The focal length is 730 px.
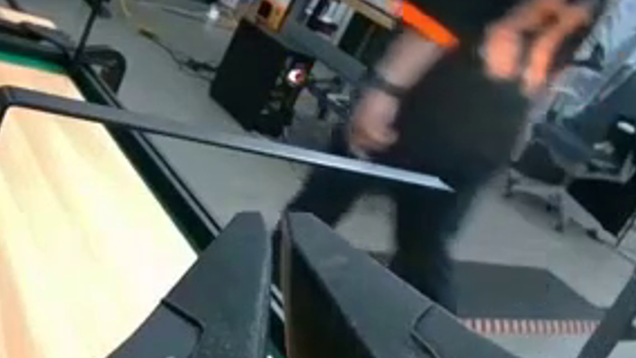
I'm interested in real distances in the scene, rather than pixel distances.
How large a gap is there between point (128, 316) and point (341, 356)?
28.6cm

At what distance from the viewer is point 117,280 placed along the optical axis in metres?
0.35

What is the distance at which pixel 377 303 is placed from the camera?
0.08 meters

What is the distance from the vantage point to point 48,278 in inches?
12.92

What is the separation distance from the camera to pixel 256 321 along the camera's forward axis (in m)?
0.07

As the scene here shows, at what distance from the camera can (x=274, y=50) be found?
3560 millimetres

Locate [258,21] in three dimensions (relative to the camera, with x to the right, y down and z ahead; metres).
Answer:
(-0.309, -0.813, 3.706)

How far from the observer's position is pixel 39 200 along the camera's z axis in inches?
14.94

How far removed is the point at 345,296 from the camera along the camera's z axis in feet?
0.26

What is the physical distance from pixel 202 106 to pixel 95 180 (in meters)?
2.83

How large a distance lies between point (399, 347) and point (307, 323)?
2.1 cm

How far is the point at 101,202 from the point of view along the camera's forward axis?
411 millimetres

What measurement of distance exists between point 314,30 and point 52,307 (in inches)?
141.08

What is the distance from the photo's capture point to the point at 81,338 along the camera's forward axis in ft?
1.00

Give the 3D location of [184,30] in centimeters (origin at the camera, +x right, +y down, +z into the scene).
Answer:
(-75.9, -84.7, 405.1)

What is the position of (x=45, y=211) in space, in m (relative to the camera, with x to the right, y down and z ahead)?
(-0.144, 0.017, 0.372)
